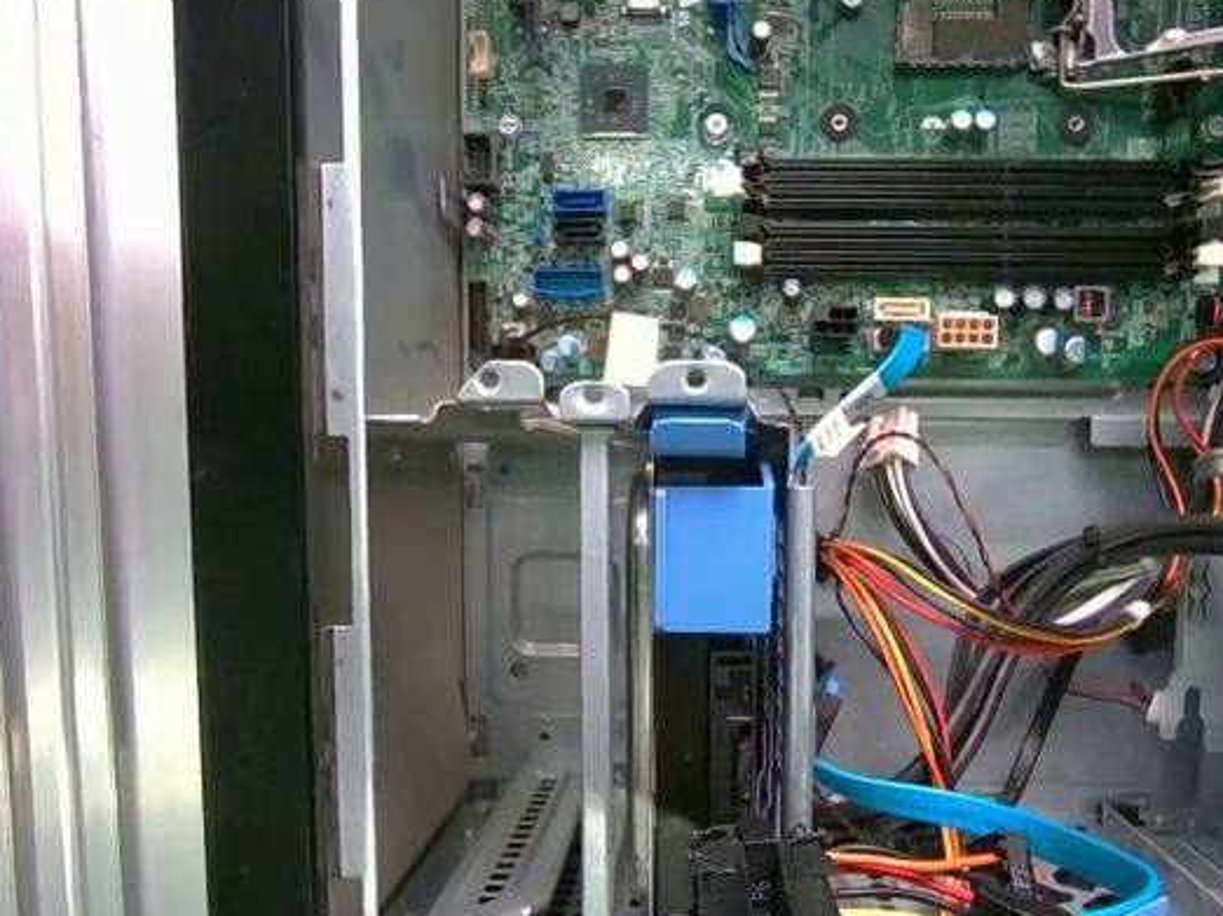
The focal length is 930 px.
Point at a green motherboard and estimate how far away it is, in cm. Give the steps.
Position in the image: (795, 151)
Opposite edges: (467, 174), (1200, 174)
Span in pixels = 1200 - 467 = 733 px
Actual span: about 22.4 cm
Depth = focal length * actual span / span in pixels = 930 * 22.4 / 733 = 28.4 cm
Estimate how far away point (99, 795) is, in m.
0.33
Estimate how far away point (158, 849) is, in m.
0.33
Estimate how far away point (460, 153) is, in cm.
28.9
